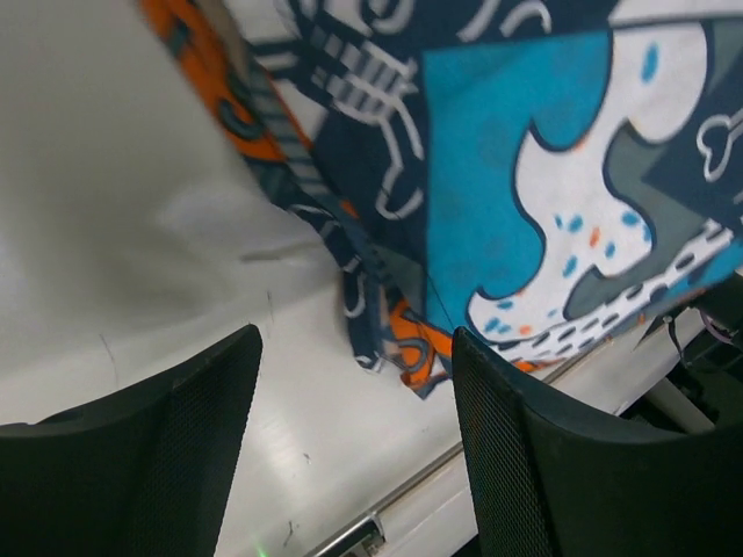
[request] How far should the end effector advance along its axis to be level with the cloth located at (512, 171)? No need to be exact. Don't use digits.
[reply] thirty-six millimetres
[request] Operator question: is the cloth located at (512, 171) on the right of the gripper? Reply YES or NO.
[reply] YES
